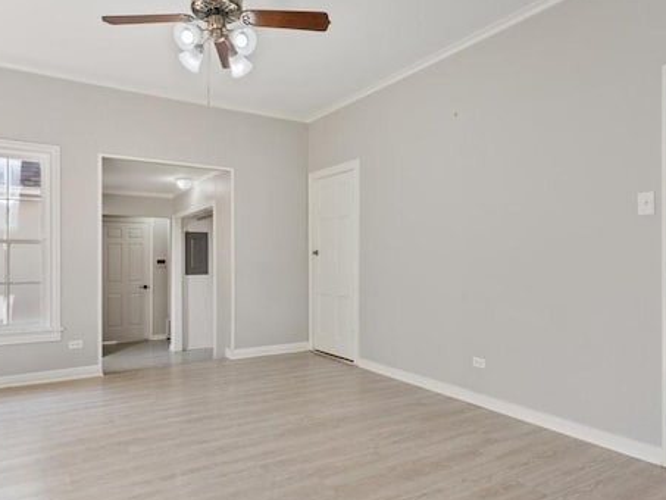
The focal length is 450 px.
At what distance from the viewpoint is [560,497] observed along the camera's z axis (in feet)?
7.20

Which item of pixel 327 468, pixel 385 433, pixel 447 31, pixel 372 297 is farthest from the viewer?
pixel 372 297

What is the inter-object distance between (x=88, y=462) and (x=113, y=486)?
1.22ft

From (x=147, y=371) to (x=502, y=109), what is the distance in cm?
409

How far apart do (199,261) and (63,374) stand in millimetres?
2887

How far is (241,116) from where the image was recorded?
5.22 metres

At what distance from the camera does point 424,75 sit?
4097 millimetres

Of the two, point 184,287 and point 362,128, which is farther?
point 184,287

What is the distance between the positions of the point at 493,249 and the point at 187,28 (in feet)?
8.45

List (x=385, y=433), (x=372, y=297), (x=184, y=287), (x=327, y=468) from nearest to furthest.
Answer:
(x=327, y=468) < (x=385, y=433) < (x=372, y=297) < (x=184, y=287)

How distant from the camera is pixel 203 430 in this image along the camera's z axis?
2959 mm

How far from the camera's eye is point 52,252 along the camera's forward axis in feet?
13.4

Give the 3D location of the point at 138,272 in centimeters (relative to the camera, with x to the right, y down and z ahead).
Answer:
(-339, 40, 762)

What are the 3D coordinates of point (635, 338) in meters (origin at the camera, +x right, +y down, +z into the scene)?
(1.74, 0.52, 2.69)

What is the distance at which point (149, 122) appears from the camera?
461 centimetres

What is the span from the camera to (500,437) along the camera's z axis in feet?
9.55

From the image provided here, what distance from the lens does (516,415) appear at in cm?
328

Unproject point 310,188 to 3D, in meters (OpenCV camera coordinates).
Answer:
(-0.29, -0.76, 5.60)

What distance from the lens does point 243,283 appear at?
5169 mm

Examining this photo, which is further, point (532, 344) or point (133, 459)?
point (532, 344)

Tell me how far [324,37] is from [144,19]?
1.53m

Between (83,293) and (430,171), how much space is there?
3.48 metres

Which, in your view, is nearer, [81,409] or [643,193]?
[643,193]
